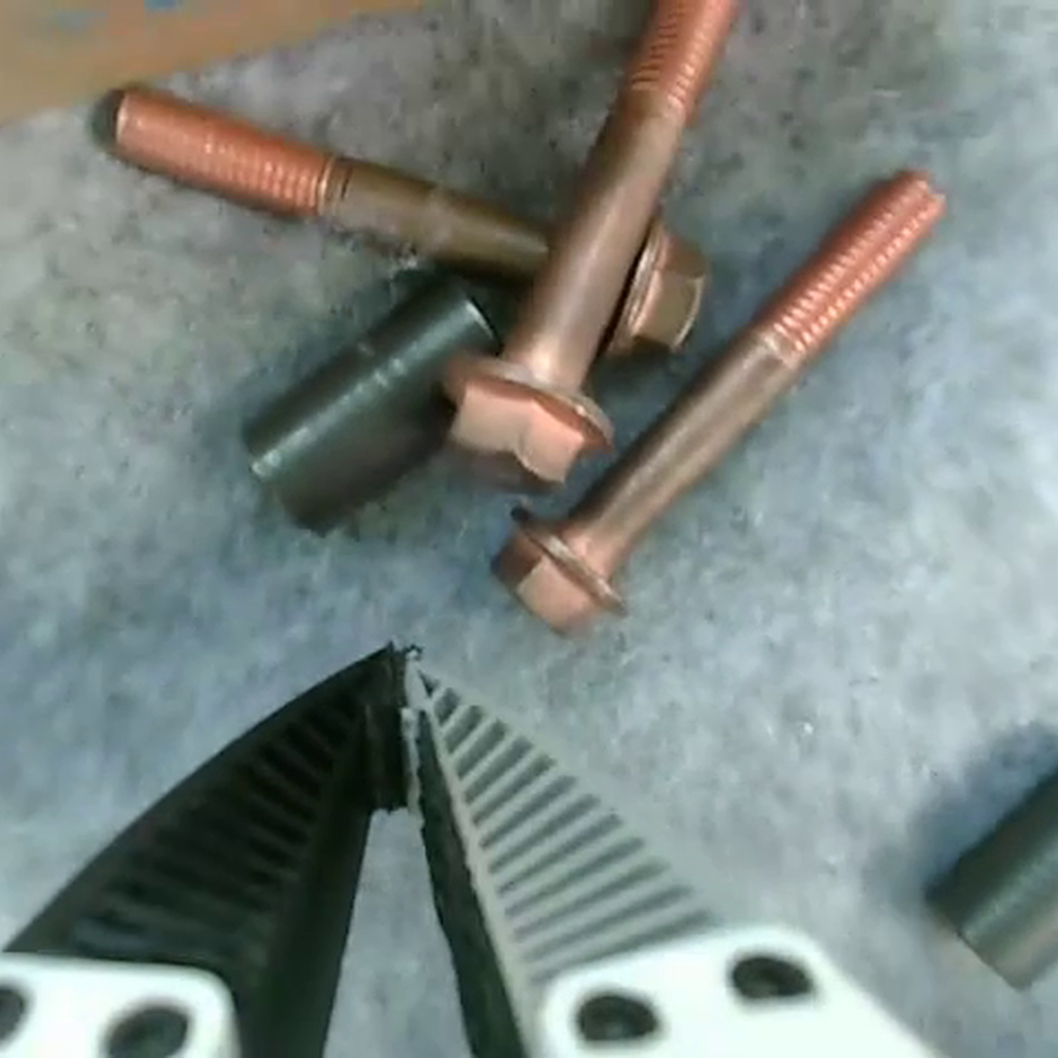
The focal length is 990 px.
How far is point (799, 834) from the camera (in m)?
0.15
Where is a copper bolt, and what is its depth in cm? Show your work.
Pixel: (560, 567)
Endpoints: (523, 603), (920, 244)
Apparent span = √((920 - 523)² + (603 - 244)²) = 535 px
Actual span ≈ 7.2 cm
Depth = focal length · actual span / apparent span = 990 · 7.2 / 535 = 13.3 cm
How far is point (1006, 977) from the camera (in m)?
0.14
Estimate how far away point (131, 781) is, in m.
0.14
